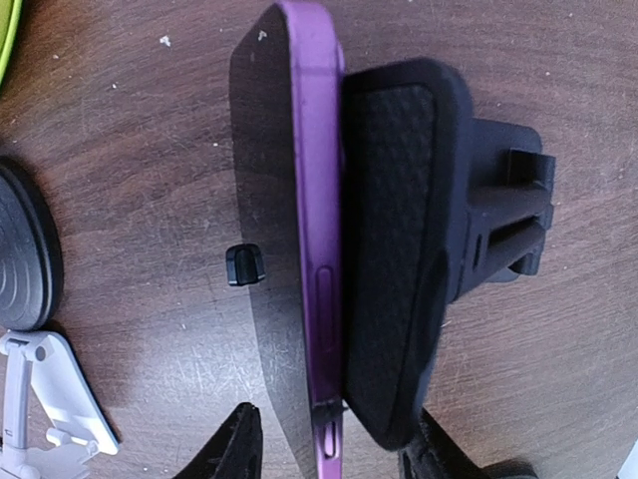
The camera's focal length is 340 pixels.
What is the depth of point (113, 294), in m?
0.154
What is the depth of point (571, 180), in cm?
13.3
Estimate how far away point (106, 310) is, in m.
0.157
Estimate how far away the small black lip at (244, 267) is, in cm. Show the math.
Physical size: about 1.6 cm
Opposite edges: (241, 243), (247, 285)
Apparent size = sqrt((247 - 241)^2 + (285 - 243)^2) = 42 px
Distance from the camera = focal length * physical size / apparent size = 340 * 1.6 / 42 = 13.0 cm
